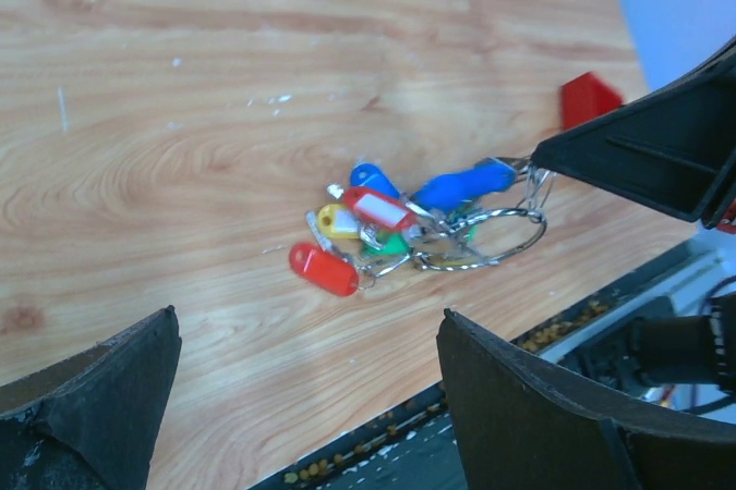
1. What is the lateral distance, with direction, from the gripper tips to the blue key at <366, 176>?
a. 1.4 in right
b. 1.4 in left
a.
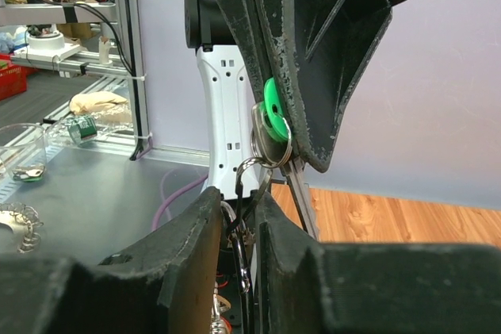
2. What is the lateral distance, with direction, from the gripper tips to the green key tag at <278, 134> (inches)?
0.6 in right.
